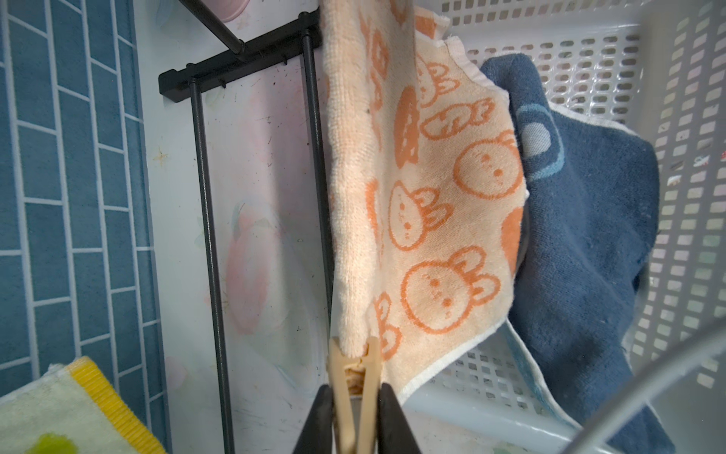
Of the two, the point at (236, 370) and the orange-cream towel at (431, 196), which one is farther back?
point at (236, 370)
Not the pixel distance, the real one: how far is the tan wooden clothespin at (356, 365) from the point at (469, 272), in mm? Just the number.
125
Who's farther from the camera here, the tan wooden clothespin at (356, 365) or the point at (210, 411)?
point at (210, 411)
Tell me the distance from the viewpoint to the point at (655, 174). Use mm. Just the number.
199
Estimate the real-world distance between the point at (251, 104) and the orange-cream towel at (431, 196). Use mm. Just the number.
286
Estimate depth: the point at (469, 272). Use mm. Just the number.
182
